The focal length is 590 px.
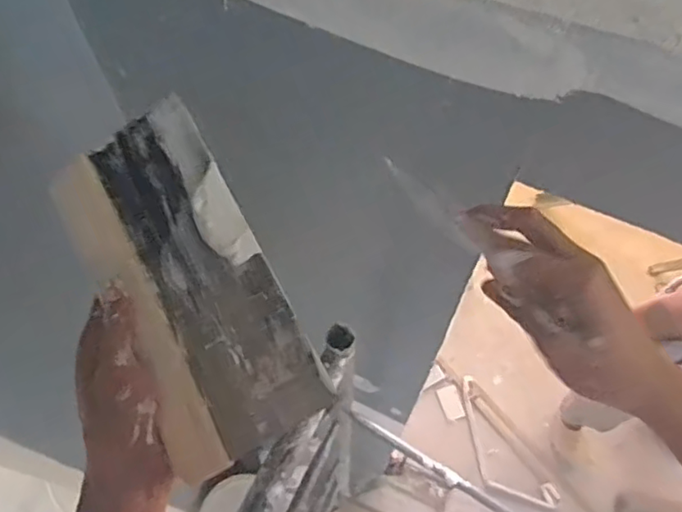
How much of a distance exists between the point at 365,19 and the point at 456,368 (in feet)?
6.723

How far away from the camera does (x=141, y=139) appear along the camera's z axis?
431 mm

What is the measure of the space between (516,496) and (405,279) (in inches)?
61.28

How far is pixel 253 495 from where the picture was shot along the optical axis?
2.599 feet

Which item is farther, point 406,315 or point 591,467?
point 591,467

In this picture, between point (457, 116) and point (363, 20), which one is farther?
point (457, 116)

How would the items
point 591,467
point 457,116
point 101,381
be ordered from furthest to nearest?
point 591,467
point 457,116
point 101,381

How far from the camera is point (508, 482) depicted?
2.325 meters

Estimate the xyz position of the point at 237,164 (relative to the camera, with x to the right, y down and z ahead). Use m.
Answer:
(-0.179, -0.158, 1.014)

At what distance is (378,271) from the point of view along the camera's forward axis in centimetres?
107.6

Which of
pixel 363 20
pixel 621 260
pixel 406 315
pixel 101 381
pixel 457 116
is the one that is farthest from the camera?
pixel 621 260

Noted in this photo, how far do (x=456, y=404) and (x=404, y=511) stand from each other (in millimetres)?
442

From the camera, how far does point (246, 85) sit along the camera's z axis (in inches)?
38.06

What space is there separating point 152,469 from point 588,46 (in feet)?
1.422

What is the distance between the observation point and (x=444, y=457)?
2.408m

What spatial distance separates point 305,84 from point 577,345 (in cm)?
69.1

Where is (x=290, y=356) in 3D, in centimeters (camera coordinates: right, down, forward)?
(-3.3, 6.6, 39.7)

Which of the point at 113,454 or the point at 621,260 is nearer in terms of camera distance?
the point at 113,454

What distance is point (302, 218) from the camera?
1.056m

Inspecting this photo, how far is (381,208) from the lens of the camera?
1.042 m

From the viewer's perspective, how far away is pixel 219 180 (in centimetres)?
41.4

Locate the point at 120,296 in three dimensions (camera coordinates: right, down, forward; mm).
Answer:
(-153, 28, 410)

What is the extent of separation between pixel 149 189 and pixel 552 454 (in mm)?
2201
